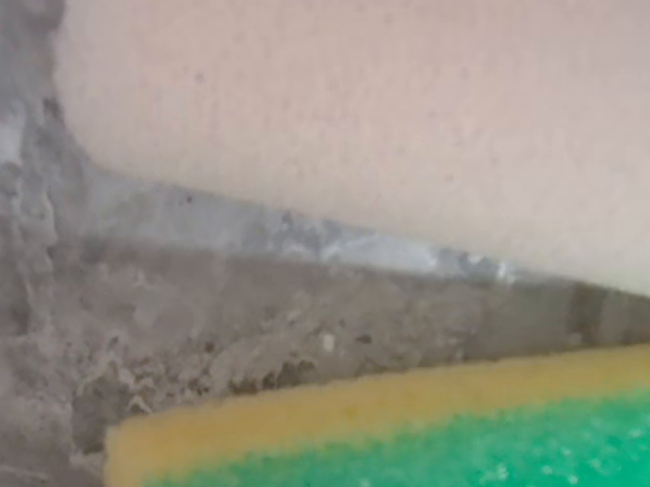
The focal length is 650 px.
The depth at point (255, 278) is 0.097 m.
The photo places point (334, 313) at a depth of 0.102 m.
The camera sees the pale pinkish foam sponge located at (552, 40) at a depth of 0.085 m.
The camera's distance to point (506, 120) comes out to 0.085 m.
